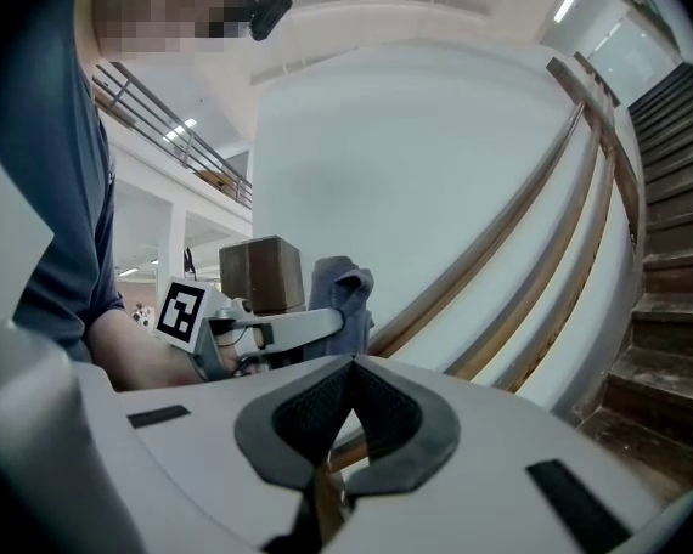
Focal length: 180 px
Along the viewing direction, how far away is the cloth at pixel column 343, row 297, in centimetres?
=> 18.8 centimetres.
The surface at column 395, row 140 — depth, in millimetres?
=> 480 millimetres.
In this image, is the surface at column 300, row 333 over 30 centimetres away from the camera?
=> No.
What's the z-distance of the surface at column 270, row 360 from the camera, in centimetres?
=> 17.0 centimetres.
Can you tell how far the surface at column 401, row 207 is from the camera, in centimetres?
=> 47.1 centimetres.
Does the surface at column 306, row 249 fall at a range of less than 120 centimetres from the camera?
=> Yes.
